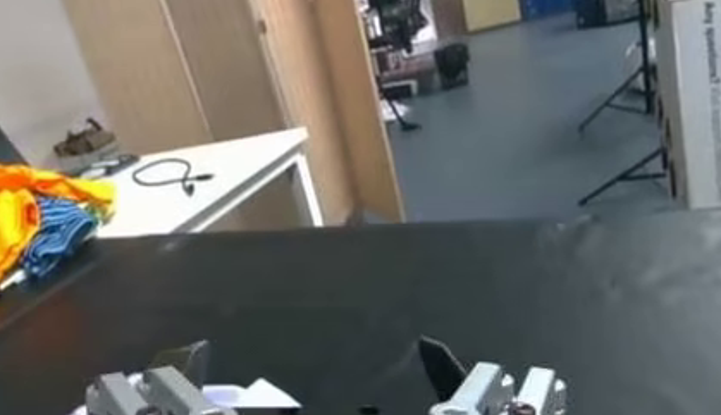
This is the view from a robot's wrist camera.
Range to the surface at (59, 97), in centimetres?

355.3 centimetres.

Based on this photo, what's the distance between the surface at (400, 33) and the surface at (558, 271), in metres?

Best guess: 5.794 metres.

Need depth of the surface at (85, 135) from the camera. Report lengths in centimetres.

The camera is 351.3 centimetres from the surface at (85, 135).

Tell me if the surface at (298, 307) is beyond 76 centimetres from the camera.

no

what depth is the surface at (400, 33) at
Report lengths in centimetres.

About 600.2 centimetres.

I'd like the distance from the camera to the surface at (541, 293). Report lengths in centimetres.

I'd say 49.2 centimetres.

